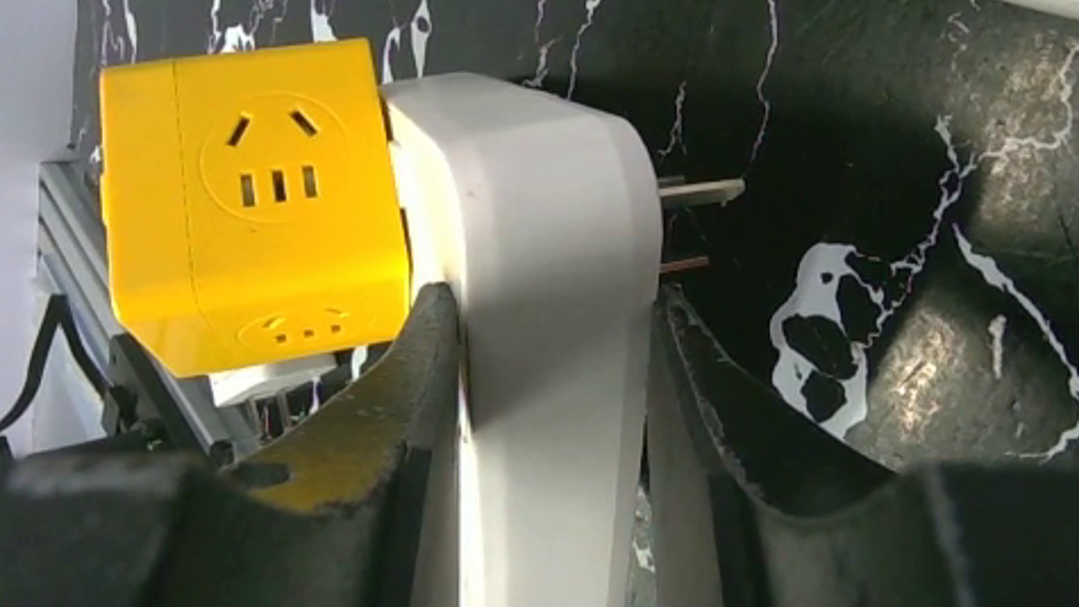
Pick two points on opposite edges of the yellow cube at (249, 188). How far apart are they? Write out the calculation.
True size ≈ 6.5 cm
Endpoints: (233, 55), (270, 360)
Size in pixels = √((270 - 233)² + (360 - 55)²) = 307 px
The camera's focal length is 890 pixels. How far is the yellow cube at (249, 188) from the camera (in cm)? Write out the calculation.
Distance from the camera = focal length · true size / size in pixels = 890 · 6.5 / 307 = 18.8 cm
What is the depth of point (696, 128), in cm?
19.9
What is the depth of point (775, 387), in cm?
18.8
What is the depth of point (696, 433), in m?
0.087
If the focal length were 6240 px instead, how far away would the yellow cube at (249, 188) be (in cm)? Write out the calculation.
Distance from the camera = focal length · true size / size in pixels = 6240 · 6.5 / 307 = 132.1 cm
